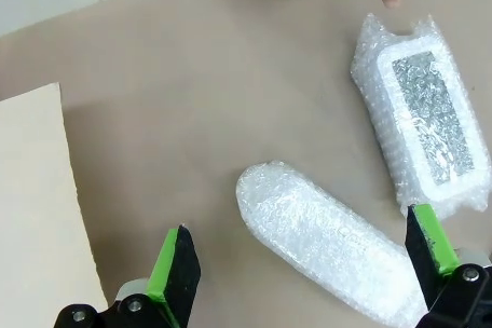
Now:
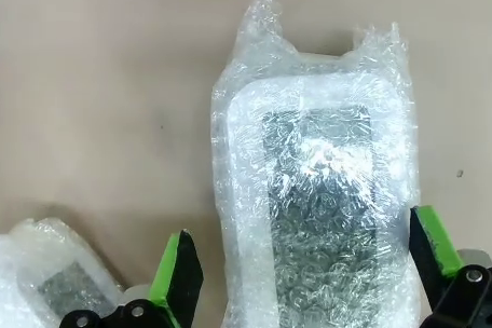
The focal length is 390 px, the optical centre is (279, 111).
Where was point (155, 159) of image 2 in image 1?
[321, 117]
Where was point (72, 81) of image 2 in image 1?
[256, 84]
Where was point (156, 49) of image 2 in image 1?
[306, 57]
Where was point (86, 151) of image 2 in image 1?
[276, 124]
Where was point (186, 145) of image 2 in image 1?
[336, 105]
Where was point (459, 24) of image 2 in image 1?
[449, 17]
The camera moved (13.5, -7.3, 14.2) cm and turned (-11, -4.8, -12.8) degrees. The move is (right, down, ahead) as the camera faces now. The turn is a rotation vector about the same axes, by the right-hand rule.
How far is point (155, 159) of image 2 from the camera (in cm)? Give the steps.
Same point in image 1: (321, 117)
Lens distortion: small
With the camera's turn undone = (321, 117) rotated by (11, 4.8, 12.8) degrees = (361, 55)
Shift in x = 361 - 155 = 206 px
Pixels from centre = 361 - 279 = 82 px
Depth = (focal length × move right - pixels from centre × move ahead) / shift = (390 × 13.5 - 82 × 14.2) / 206 = (5265 - 1164.4) / 206 = 4100.6 / 206 = 19.9 cm
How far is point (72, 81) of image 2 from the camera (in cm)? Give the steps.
Same point in image 1: (256, 84)
Lens distortion: too large to triangulate
Depth by eye ≈ 19.4 cm
